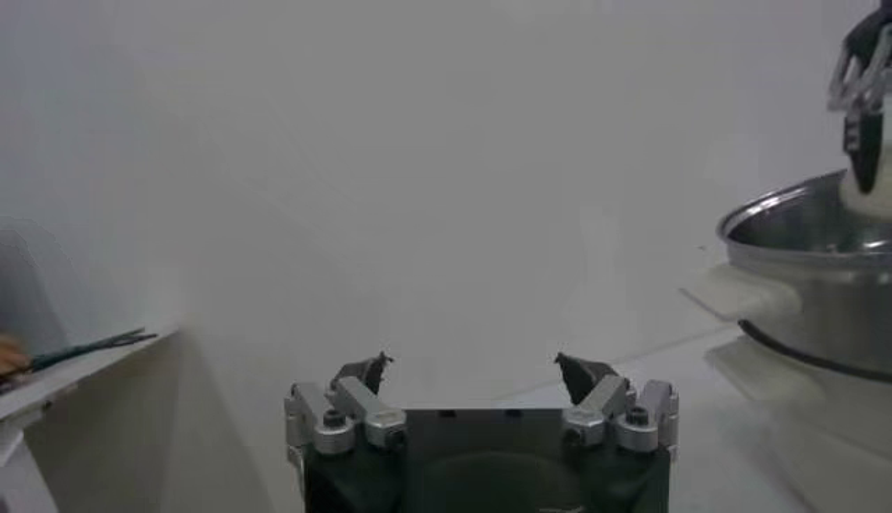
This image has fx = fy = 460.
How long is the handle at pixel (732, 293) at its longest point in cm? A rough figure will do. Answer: around 7 cm
